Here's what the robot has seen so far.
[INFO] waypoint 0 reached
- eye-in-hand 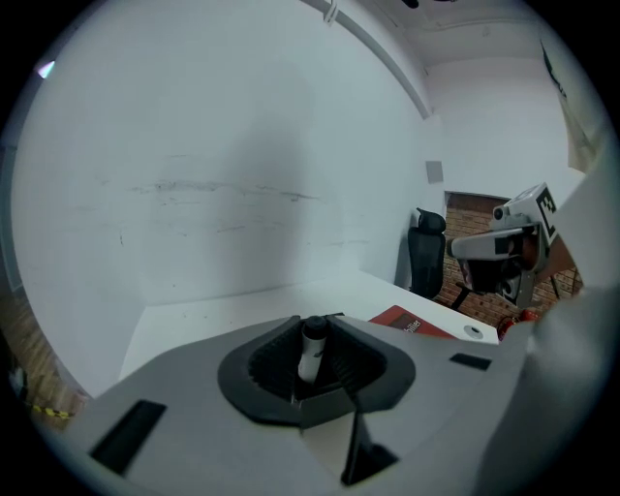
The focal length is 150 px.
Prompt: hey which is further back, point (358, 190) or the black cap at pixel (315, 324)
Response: point (358, 190)

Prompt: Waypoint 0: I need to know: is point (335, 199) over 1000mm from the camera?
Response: no

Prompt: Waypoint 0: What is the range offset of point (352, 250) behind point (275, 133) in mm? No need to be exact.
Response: 283mm

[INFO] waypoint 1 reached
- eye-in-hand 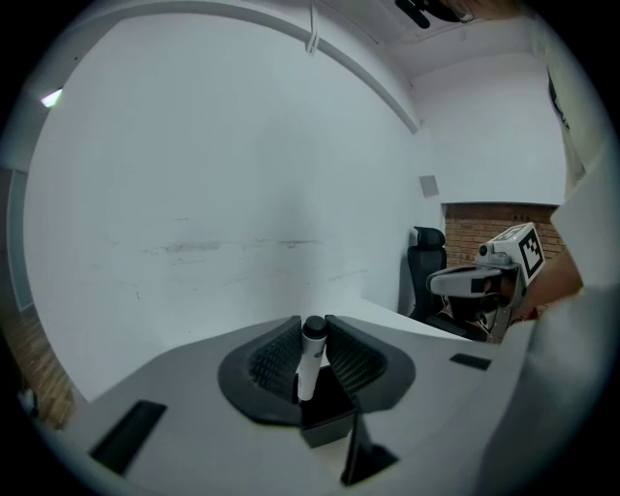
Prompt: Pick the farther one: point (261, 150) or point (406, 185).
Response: point (406, 185)

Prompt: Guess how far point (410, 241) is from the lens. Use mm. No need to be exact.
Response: 993mm

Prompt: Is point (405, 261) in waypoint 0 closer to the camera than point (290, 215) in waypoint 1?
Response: no

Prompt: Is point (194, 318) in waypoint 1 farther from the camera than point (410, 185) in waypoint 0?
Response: no

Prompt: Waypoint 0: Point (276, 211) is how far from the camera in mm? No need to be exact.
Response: 390mm

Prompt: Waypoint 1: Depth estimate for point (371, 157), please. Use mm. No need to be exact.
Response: 656mm

